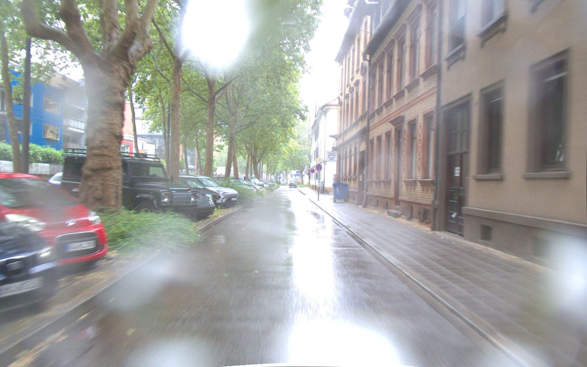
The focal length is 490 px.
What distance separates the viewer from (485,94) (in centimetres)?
1158

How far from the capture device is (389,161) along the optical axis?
22.7 m

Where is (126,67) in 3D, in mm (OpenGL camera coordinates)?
(-4012, 2514, -11541)

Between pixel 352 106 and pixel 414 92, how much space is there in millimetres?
17520

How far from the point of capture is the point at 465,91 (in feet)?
42.0

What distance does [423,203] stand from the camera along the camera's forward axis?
16.7 meters

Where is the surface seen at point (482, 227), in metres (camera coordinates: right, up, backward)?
(4.27, -1.03, -11.45)

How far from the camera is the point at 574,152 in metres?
7.92

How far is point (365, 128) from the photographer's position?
2749 centimetres

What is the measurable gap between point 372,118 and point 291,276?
19.5m

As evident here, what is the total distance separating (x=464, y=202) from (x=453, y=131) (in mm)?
2199

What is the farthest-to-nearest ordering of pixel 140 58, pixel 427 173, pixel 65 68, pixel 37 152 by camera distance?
1. pixel 37 152
2. pixel 65 68
3. pixel 427 173
4. pixel 140 58

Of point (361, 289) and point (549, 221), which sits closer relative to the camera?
point (361, 289)

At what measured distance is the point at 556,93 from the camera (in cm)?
902

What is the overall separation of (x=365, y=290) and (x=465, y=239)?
6.18 metres

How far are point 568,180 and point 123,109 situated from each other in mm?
9170

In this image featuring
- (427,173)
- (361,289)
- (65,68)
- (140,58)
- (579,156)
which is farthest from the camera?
(65,68)

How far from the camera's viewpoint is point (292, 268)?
8.77 metres

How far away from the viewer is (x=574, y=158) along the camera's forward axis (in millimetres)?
7925

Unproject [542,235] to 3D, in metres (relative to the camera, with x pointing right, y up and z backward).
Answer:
(4.35, -0.94, -8.78)

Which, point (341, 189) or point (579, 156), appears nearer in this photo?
point (579, 156)

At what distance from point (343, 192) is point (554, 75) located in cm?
2646

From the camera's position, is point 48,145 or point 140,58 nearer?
point 140,58
